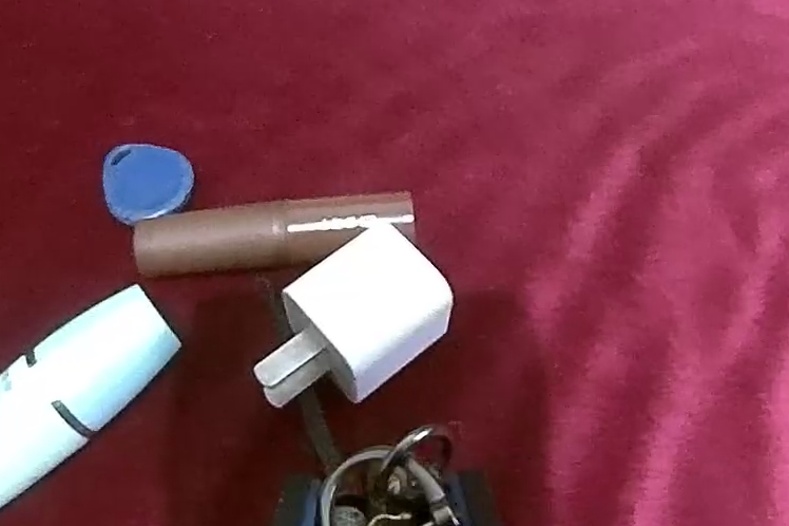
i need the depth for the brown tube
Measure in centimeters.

The camera is separated from the brown tube by 16.5 centimetres.

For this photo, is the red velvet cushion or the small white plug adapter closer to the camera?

The nearer to the camera, of the red velvet cushion and the small white plug adapter, is the small white plug adapter.

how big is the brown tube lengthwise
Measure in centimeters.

The physical length of the brown tube comes to roughly 7.3 centimetres.

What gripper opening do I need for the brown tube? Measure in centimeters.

The brown tube measures 1.8 centimetres across.

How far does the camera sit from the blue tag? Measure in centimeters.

The depth at the blue tag is 18.1 centimetres.

